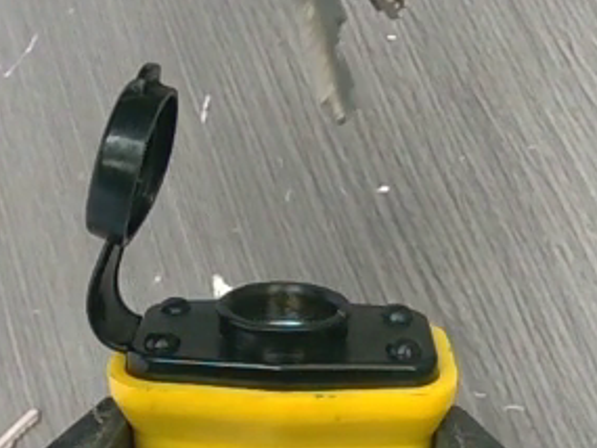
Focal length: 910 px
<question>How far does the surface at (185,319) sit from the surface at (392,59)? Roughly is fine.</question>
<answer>approx 7 in</answer>
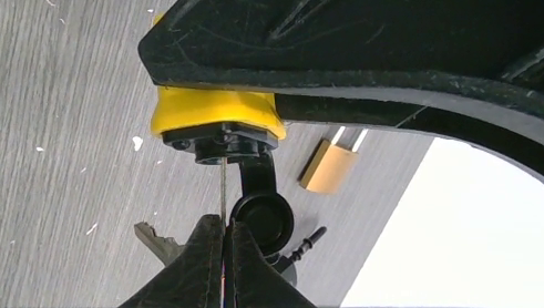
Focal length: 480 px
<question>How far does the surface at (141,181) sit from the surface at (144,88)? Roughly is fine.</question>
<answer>approx 3 in</answer>
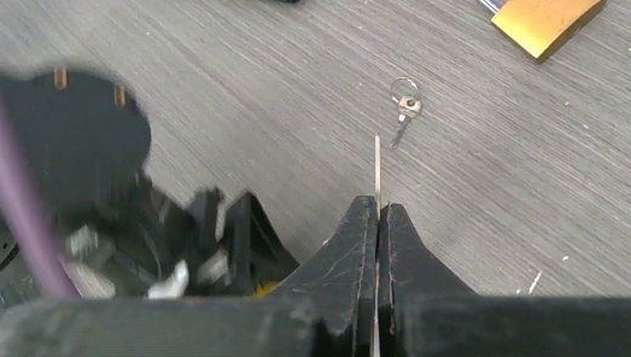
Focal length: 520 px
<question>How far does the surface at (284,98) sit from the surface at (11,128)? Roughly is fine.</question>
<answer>approx 11 in</answer>
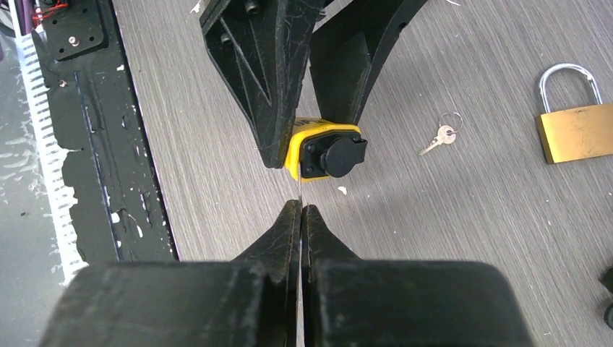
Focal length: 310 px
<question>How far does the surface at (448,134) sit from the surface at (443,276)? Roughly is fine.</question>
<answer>approx 13 in</answer>
